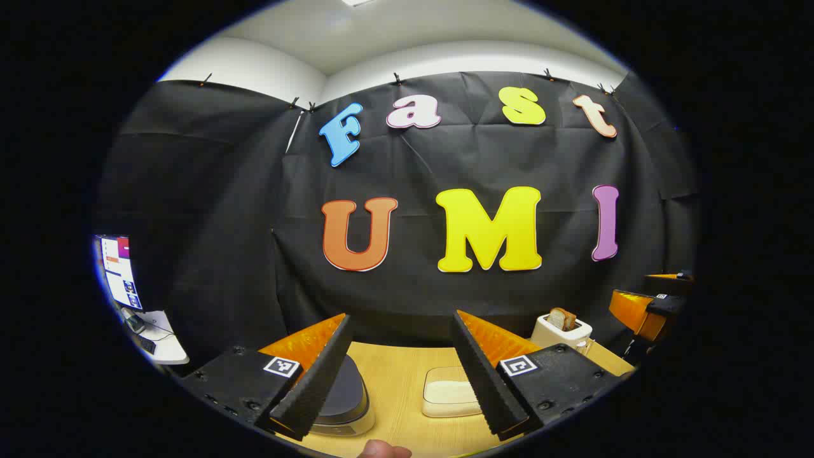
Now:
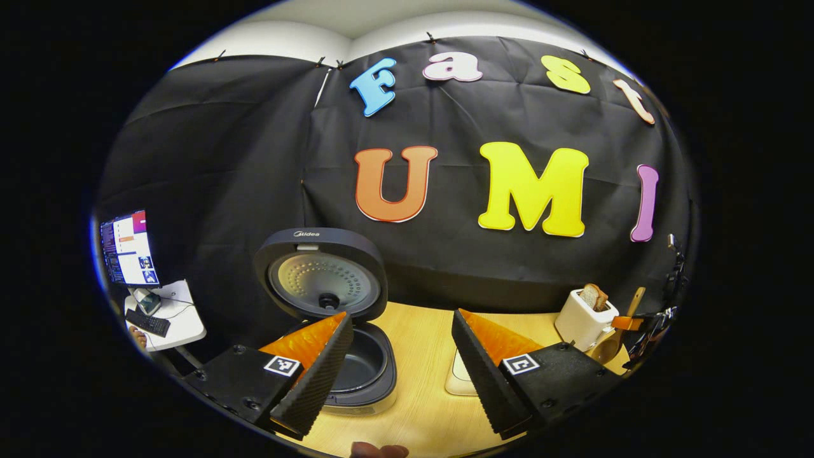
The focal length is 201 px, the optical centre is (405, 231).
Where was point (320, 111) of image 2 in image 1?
[291, 157]
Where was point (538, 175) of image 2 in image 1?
[491, 218]
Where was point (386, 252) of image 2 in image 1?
[354, 299]
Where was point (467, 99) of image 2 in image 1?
[424, 147]
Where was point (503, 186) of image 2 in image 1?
[459, 231]
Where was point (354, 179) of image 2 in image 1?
[321, 230]
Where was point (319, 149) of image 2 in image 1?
[289, 197]
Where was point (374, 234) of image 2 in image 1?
[341, 283]
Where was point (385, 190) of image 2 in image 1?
[350, 241]
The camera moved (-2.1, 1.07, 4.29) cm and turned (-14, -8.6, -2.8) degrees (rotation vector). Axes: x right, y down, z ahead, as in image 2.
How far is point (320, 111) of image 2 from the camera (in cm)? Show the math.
Same point in image 1: (291, 157)
Lens distortion: too large to triangulate
Estimated depth ≈ 73.8 cm
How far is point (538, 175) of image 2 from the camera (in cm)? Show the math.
Same point in image 1: (491, 218)
Lens distortion: too large to triangulate
Estimated depth ≈ 42.2 cm
